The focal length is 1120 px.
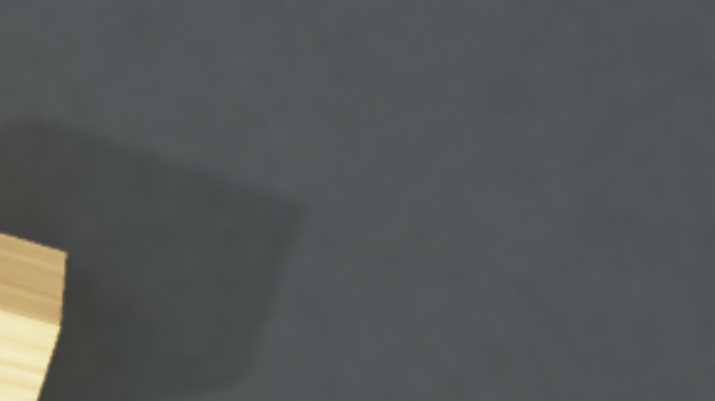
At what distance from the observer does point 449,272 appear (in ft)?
1.030

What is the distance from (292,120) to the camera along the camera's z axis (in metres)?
0.296

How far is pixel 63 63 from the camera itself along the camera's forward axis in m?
0.280

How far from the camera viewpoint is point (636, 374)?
1.096 ft

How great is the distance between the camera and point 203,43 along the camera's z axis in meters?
0.287

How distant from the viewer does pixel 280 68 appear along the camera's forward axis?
29.2 cm

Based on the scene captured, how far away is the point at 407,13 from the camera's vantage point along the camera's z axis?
0.297 metres
